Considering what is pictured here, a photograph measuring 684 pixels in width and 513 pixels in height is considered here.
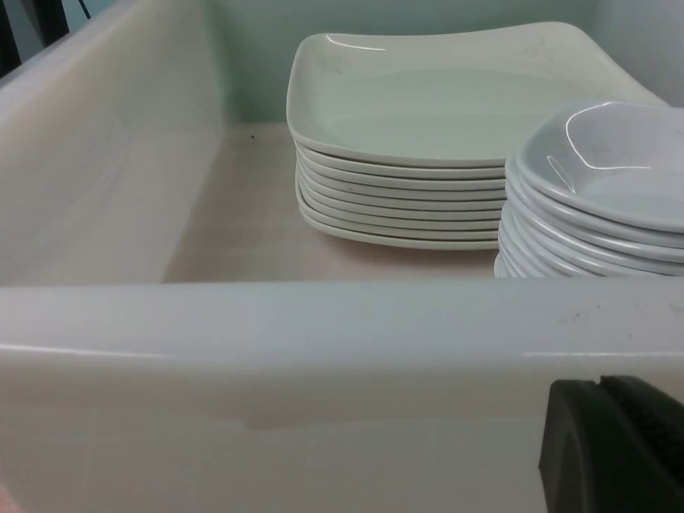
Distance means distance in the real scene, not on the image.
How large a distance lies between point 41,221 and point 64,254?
0.023 m

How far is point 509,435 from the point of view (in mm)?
135

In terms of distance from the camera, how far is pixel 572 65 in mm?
522

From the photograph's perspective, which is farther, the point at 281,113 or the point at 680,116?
the point at 281,113

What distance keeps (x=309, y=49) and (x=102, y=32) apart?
205 millimetres

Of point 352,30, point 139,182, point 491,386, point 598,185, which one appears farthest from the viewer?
point 352,30

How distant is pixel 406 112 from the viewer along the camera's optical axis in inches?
19.23

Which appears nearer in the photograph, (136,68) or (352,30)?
(136,68)

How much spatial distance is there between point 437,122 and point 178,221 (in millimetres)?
202

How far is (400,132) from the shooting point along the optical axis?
1.519 feet

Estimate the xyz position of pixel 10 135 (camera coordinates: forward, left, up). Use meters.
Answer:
(0.254, 0.129, 0.047)

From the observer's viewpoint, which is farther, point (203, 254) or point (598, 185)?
point (203, 254)

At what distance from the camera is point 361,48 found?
0.542 m

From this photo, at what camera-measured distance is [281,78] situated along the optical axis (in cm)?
59.8

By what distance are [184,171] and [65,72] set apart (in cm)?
17.0

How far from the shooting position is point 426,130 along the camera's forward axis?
18.39 inches

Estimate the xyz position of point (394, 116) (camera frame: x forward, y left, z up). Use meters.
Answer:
(0.484, -0.039, 0.105)

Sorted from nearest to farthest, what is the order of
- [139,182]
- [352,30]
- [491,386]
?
[491,386] → [139,182] → [352,30]

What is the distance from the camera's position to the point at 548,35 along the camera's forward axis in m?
0.546

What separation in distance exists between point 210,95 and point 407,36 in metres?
0.176

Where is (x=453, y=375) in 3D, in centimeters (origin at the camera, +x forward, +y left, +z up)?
(12.0, -2.1, -2.2)

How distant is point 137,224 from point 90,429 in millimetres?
238

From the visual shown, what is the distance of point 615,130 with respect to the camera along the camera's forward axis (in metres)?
0.303
